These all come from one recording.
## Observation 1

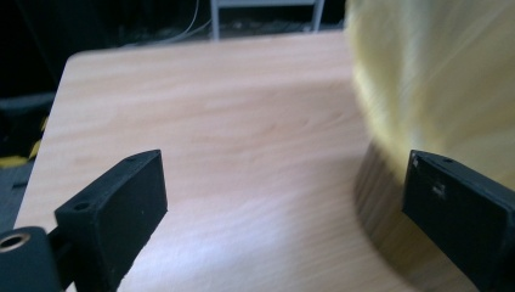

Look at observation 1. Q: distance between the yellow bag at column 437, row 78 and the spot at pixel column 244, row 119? 225 mm
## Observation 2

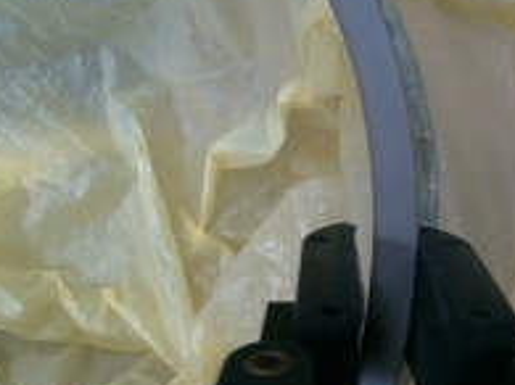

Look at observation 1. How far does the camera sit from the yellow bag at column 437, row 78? 121 mm
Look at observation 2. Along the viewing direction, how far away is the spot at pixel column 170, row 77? 217 mm
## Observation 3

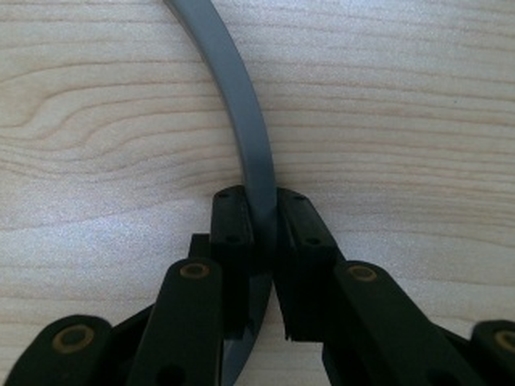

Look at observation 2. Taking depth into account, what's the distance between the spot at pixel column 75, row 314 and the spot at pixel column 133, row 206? 47 mm
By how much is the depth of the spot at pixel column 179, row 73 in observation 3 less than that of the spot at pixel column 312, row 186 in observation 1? 160 mm
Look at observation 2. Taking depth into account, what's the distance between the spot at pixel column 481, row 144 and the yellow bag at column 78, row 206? 151 mm
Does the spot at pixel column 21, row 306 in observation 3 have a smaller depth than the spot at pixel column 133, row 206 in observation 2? yes
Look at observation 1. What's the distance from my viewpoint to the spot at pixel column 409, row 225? 185 mm
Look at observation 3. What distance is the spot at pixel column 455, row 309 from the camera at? 121 mm
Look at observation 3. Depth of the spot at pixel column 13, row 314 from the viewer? 111 mm
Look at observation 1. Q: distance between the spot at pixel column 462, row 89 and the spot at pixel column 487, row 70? 12 mm
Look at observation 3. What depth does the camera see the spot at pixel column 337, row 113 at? 104 mm
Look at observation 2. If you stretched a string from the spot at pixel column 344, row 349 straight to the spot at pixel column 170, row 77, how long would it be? 162 mm
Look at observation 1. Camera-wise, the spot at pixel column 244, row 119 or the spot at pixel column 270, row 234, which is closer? the spot at pixel column 270, row 234
